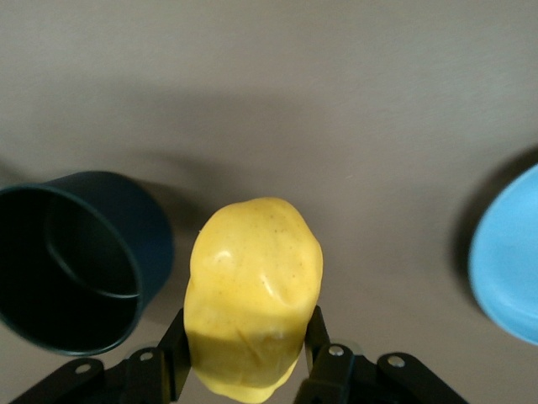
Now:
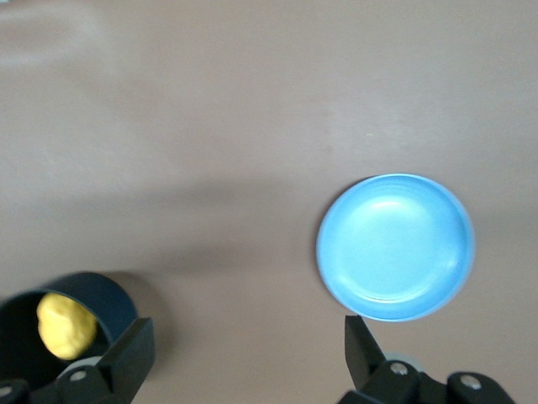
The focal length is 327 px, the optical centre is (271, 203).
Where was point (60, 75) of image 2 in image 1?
out of view
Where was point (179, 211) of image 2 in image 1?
[279, 114]
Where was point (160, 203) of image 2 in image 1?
[255, 94]
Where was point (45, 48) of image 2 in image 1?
out of view
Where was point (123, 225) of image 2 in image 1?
[192, 114]
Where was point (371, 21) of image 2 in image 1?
out of view
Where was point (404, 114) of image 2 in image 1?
out of view
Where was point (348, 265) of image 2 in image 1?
[504, 255]
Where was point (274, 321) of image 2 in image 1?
[366, 297]
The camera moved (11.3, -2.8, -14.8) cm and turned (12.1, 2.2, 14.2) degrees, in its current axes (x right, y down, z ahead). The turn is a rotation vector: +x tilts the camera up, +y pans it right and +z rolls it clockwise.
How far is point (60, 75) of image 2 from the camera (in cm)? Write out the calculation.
In image 1: out of view, so can't triangulate
Depth ≈ 44.4 cm
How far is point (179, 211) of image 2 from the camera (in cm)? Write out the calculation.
In image 1: (279, 114)
Lens distortion: small
Without the rotation = (279, 114) rotated by (-12.1, -2.2, -14.2) degrees = (253, 187)
Disparity in x = 253 - 179 = 74 px
Pixels from centre = 253 - 271 = -18 px
Depth = (focal length × move right - pixels from centre × move ahead) / disparity = (327 × 11.3 - (-18) × (-14.8)) / 74 = (3695.1 - 266.4) / 74 = 3428.7 / 74 = 46.3 cm
